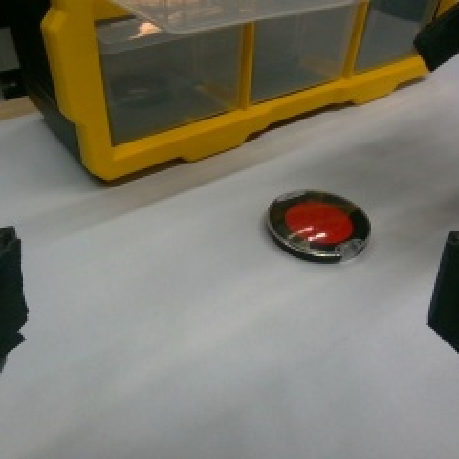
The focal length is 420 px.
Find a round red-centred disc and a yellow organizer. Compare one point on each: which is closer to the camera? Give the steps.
Round red-centred disc: at (318, 224), depth ≈ 25.1 cm
Yellow organizer: at (152, 96), depth ≈ 28.5 cm
Compare the depths: 25.1 < 28.5
Closer: round red-centred disc
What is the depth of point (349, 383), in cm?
18.2
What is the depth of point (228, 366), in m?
0.189
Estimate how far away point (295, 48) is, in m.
0.332
